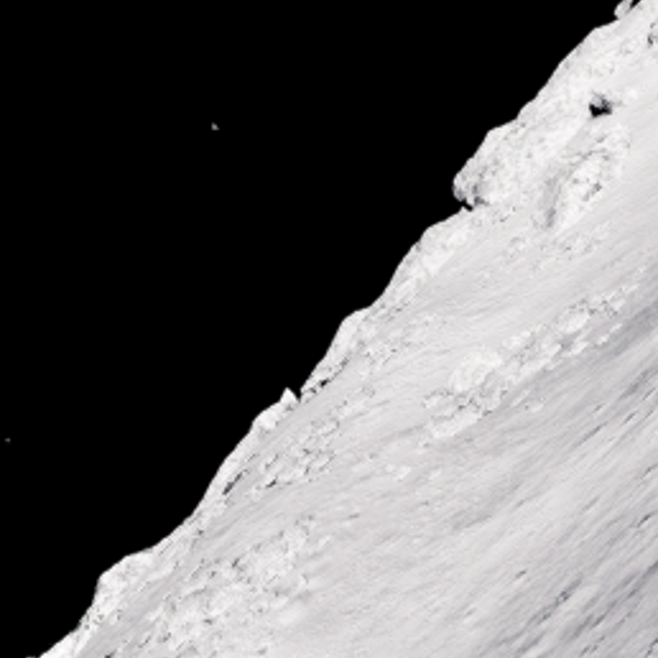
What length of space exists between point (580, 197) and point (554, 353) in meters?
21.7

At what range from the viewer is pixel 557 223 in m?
51.7

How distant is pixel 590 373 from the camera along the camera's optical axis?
29.1 metres

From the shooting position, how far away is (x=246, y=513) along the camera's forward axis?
40195 millimetres

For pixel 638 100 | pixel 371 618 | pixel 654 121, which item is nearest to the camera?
pixel 371 618

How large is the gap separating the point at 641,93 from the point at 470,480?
1817 inches

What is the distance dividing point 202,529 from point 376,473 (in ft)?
45.4

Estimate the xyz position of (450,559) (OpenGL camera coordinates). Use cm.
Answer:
(335, -639, -2441)

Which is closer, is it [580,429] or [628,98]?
[580,429]

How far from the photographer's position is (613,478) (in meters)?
21.0

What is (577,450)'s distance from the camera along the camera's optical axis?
79.7 feet

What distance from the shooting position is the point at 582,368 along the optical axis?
30187 mm

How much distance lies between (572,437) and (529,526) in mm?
3971

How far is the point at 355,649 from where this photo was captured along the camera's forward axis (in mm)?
23727

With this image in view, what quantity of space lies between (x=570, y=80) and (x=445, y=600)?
64548 millimetres

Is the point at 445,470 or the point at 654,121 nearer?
the point at 445,470

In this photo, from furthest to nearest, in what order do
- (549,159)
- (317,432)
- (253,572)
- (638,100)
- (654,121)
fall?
(549,159) → (638,100) → (654,121) → (317,432) → (253,572)

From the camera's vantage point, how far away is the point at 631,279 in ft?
118

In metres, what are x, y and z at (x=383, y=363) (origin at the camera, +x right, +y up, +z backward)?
(3.05, -1.74, -48.22)

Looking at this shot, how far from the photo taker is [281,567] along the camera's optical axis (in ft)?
101

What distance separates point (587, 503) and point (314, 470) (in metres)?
18.5

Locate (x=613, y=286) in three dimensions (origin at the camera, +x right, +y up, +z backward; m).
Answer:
(12.27, 2.05, -36.63)

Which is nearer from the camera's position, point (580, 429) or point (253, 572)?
point (580, 429)
